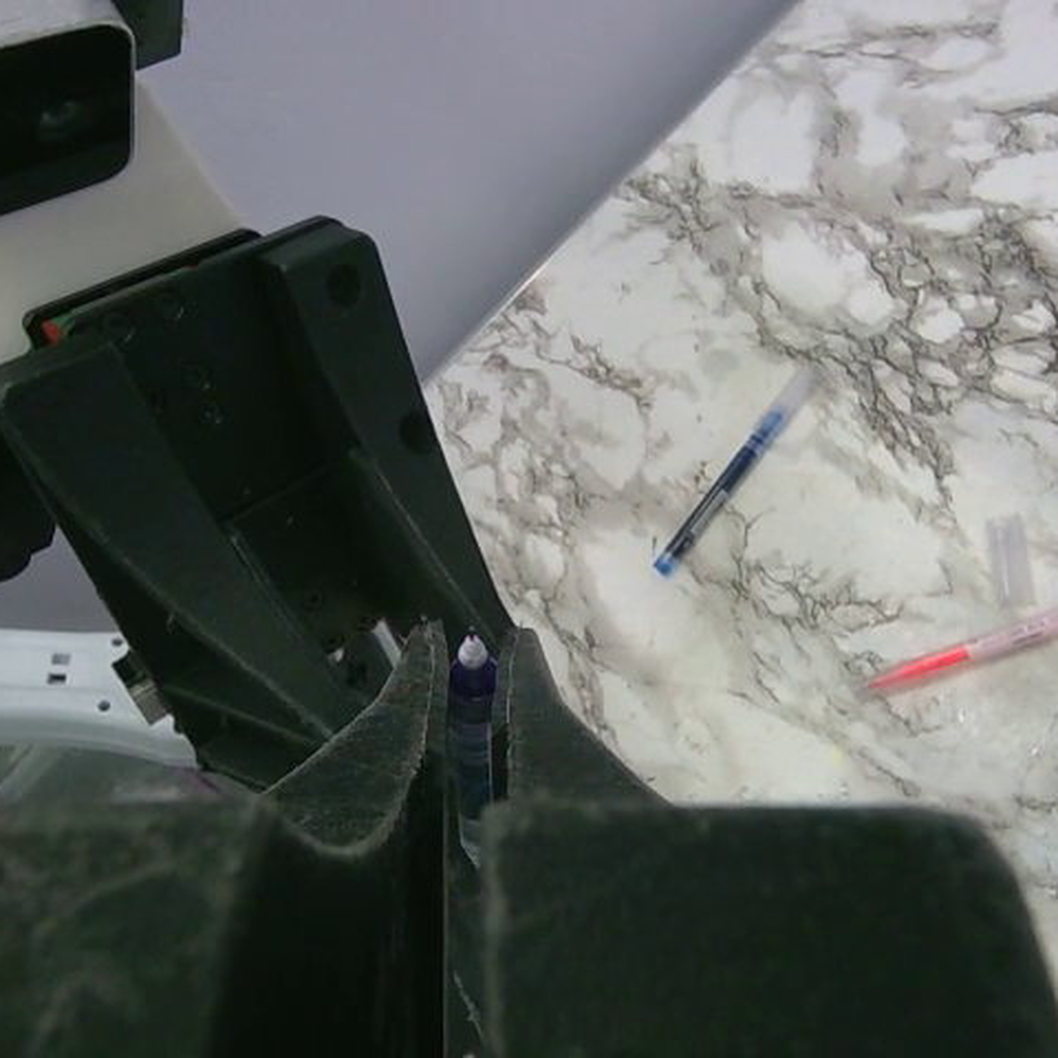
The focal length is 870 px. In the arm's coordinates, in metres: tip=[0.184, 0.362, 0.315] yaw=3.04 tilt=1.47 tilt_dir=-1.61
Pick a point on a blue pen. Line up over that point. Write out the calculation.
Blue pen: pixel (792, 397)
Where the gripper would land: (888, 906)
Gap right in the image ≈ 0.012 m (measured parallel to the ground, though from here the point appears left of the landing spot)
Gap up in the image ≈ 0.269 m
Image right, in the arm's axes = (cos(yaw), sin(yaw)) = (cos(3.04), sin(3.04)) = (-0.995, 0.101)
Image up, in the arm's axes = (-sin(yaw), cos(yaw)) = (-0.101, -0.995)
Move = gap right × image right + gap up × image up = 0.012 × (-0.995, 0.101) + 0.269 × (-0.101, -0.995) = (-0.039, -0.266) m
Goal = tip + move = (0.184, 0.362) + (-0.039, -0.266) = (0.145, 0.096) m
Length of the move = √((-0.039)² + (-0.266)²) = 0.269 m
Lined up before moving (within 0.02 m)? 0.269 ≥ 0.02, so no
